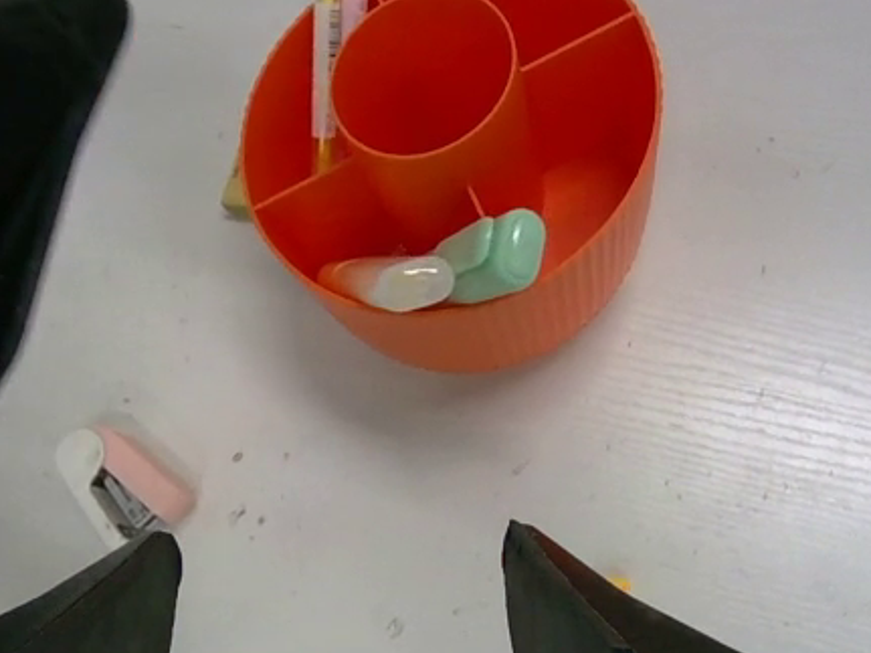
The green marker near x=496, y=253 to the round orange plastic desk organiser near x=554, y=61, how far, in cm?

9.1 cm.

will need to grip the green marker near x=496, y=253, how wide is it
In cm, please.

2.7 cm.

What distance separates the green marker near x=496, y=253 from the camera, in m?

0.234 m.

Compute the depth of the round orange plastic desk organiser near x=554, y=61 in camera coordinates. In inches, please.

10.8 in.

